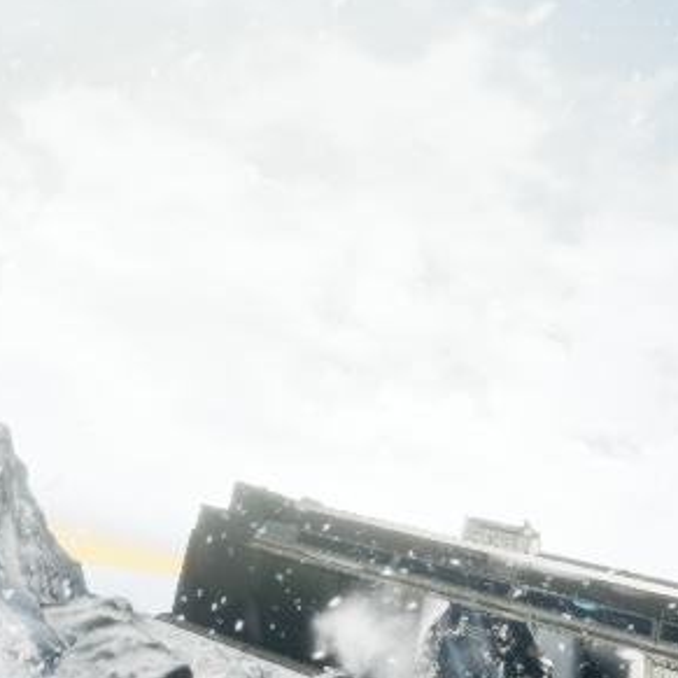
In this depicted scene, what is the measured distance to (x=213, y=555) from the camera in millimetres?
26858

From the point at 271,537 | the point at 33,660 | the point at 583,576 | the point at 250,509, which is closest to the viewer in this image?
the point at 33,660

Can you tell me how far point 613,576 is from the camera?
2480 centimetres

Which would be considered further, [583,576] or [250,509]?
[250,509]

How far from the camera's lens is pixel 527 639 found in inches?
1196

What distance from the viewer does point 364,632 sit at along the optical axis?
947 inches

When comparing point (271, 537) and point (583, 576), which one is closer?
point (583, 576)

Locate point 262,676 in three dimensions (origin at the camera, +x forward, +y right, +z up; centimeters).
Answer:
(2127, -227, -865)

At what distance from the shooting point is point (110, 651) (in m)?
20.4

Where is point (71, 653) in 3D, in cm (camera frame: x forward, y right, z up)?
(2048, -722, -809)

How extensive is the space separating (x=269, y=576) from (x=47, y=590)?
701cm

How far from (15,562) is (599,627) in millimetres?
16891

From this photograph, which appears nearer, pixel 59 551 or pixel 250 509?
pixel 59 551

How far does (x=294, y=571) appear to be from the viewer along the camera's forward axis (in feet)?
83.6

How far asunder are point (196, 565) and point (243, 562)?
189 cm

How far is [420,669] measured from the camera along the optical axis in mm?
22731

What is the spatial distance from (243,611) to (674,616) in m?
12.5

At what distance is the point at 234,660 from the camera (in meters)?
21.9

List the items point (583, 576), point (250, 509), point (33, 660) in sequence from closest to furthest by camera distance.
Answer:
1. point (33, 660)
2. point (583, 576)
3. point (250, 509)

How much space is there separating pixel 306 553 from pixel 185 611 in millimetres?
4737

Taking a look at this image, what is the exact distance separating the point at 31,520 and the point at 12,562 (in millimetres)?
1580

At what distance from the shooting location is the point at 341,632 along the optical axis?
2435cm

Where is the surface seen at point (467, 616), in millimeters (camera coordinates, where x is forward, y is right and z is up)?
(31309, 4456, -10119)
